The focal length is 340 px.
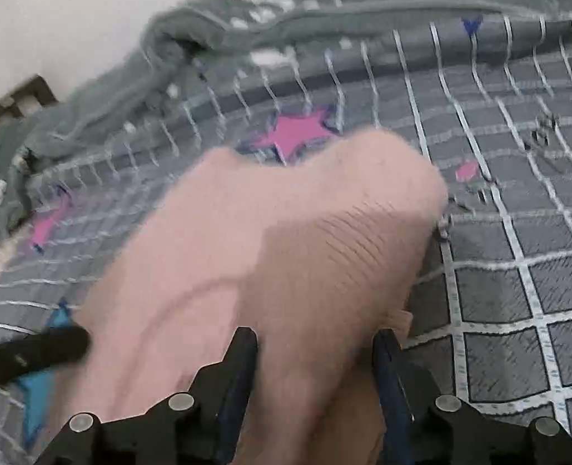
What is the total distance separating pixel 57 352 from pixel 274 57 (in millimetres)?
419

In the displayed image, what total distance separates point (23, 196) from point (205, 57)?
0.522 meters

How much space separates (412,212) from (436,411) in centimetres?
7.7

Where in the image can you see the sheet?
(558,233)

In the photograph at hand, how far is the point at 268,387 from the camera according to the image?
0.094 metres

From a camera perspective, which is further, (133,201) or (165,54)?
(165,54)

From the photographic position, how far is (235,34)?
1.445 feet

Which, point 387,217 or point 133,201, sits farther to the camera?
point 133,201

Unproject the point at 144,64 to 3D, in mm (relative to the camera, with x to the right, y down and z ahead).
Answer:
(-252, -295, 517)

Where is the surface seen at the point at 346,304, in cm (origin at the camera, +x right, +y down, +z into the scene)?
(1.9, 2.3, 10.7)

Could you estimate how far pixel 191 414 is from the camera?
71 millimetres

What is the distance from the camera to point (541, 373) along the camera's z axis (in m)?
0.104

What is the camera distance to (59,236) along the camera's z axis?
1.471 ft

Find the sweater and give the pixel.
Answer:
[285,250]

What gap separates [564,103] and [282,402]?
350mm

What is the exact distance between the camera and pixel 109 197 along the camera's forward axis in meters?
0.469

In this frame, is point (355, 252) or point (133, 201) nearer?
point (355, 252)

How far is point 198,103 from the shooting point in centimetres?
45.0

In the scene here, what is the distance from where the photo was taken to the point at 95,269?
1.099 feet
